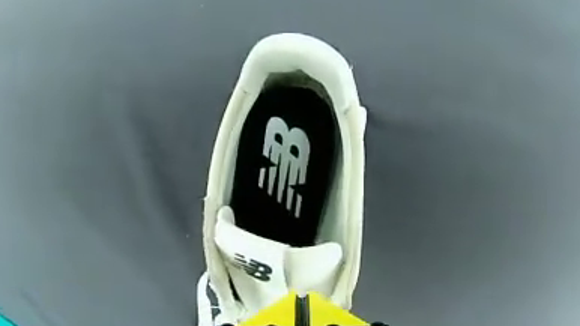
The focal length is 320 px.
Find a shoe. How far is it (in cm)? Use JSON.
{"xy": [284, 187], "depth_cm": 19.6}
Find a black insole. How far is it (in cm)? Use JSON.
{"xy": [287, 135], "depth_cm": 19.3}
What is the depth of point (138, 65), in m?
0.234
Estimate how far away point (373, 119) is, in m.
0.235
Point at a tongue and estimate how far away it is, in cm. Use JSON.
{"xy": [268, 269], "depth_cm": 12.3}
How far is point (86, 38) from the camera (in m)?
0.233
